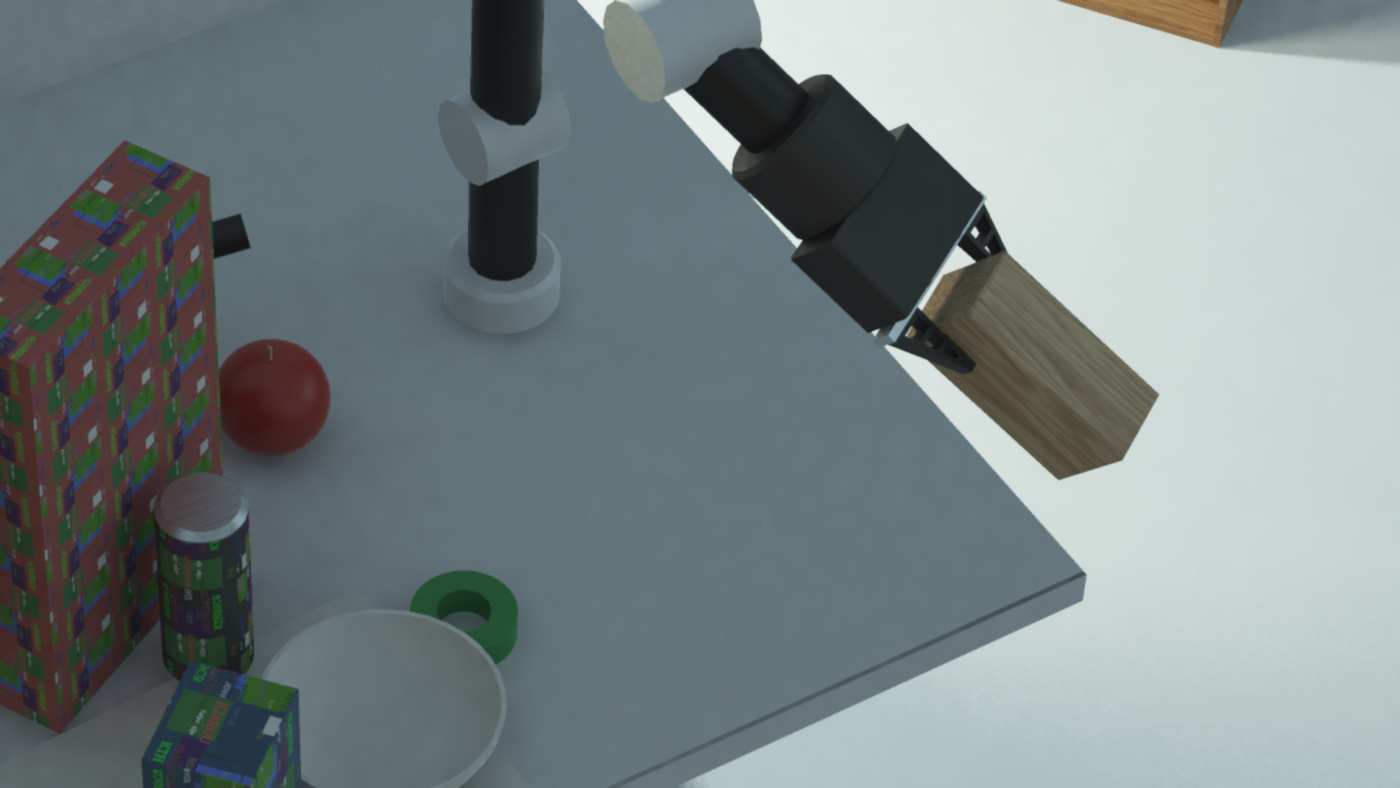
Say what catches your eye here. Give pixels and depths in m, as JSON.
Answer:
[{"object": "block", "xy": [1038, 368], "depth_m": 2.453}, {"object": "box", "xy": [99, 420], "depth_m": 2.610}]

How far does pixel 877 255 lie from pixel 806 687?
0.426 metres

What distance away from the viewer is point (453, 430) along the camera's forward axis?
9.536ft

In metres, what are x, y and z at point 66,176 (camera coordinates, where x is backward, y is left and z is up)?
(-3.047, 0.404, 0.139)

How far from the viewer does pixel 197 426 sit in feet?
8.952

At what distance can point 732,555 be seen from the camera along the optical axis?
284.5 centimetres

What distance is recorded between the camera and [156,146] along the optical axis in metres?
3.070

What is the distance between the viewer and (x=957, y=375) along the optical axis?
97.87 inches

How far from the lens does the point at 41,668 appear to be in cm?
269.0

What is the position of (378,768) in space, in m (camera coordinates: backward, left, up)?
(-2.712, 0.183, -0.213)

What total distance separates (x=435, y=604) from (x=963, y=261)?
4.194 feet

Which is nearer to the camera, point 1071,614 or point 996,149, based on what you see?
point 1071,614

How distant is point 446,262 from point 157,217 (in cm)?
39.5

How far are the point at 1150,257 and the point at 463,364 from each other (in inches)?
46.34

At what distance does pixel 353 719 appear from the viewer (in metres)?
2.736

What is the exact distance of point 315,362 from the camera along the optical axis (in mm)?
2866

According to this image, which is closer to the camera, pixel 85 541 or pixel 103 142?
pixel 85 541
